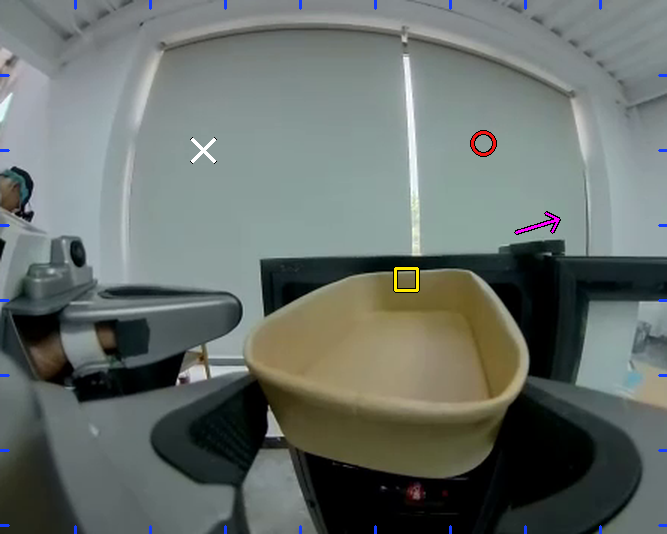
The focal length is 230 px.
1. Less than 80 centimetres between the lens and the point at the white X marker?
No
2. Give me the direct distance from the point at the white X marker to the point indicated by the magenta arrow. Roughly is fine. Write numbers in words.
Two hundred forty-nine centimetres
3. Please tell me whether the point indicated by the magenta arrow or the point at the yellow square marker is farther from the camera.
The point indicated by the magenta arrow
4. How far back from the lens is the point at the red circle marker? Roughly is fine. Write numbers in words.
One hundred sixteen centimetres
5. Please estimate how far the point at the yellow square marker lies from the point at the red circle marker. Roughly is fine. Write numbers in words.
One hundred fifty-nine centimetres
